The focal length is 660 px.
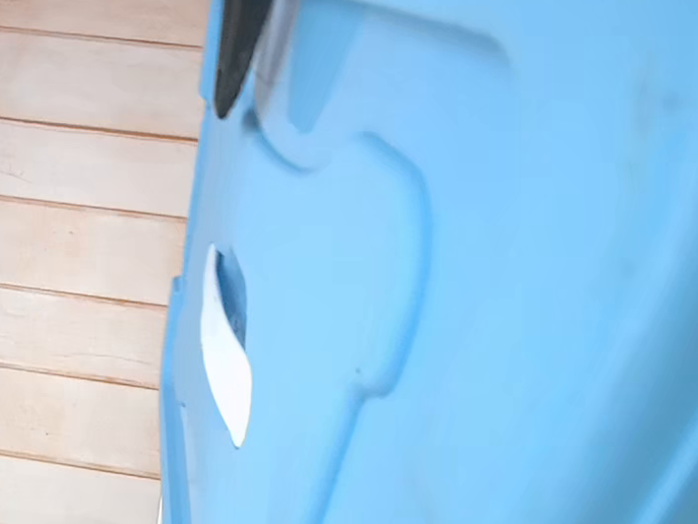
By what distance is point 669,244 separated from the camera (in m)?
0.056

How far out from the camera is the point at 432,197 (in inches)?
3.39

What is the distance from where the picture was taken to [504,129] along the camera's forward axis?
2.96 inches

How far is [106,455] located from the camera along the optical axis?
0.544 metres

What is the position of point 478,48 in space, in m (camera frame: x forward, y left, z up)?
(0.085, -0.013, 0.021)

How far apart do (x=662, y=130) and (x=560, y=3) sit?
0.017 m

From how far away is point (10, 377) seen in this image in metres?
0.543

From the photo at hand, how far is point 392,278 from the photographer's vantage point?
0.292ft

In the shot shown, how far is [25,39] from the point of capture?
59.0 cm

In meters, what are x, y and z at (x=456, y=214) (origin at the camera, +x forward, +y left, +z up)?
(0.080, -0.011, 0.004)

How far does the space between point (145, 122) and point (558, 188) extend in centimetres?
58.0

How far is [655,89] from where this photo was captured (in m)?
0.060

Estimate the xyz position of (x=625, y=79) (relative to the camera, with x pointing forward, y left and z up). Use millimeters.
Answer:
(62, -20, 12)

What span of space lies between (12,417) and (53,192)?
19.5 centimetres

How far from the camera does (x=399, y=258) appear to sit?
0.088 m
